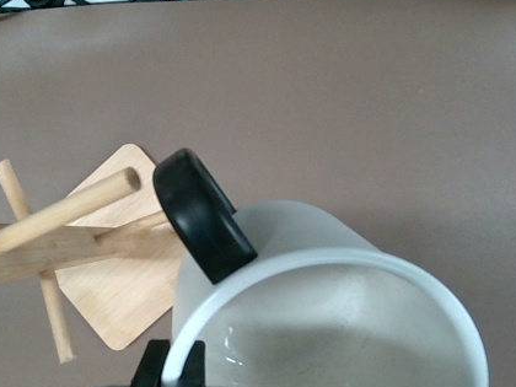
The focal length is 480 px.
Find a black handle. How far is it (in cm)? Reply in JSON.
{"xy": [202, 214], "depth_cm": 12.3}
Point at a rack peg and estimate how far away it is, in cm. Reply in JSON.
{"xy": [150, 221], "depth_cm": 46.3}
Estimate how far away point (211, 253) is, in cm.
12.5
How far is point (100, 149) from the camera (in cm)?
50.8
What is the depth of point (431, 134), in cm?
48.5
